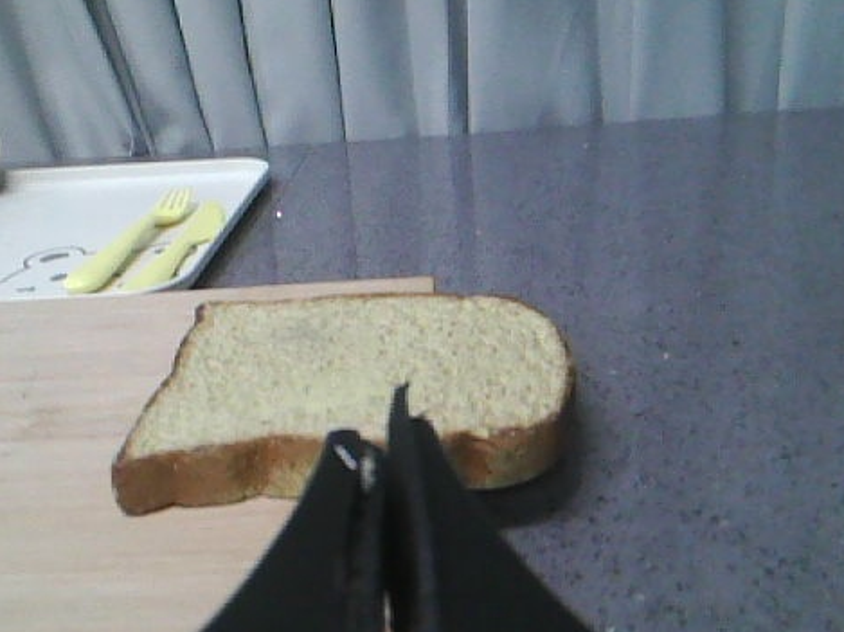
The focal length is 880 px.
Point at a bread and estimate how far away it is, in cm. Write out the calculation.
Location: (269, 375)
Edges: (143, 411), (572, 378)
Apparent size = sqrt((572 - 143)**2 + (411 - 378)**2) = 430 px
Real size ~ 14.0 cm
Depth = focal length * real size / apparent size = 880 * 14.0 / 430 = 28.7 cm
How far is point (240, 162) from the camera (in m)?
0.678
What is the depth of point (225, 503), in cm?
26.9
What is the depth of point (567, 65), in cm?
73.8
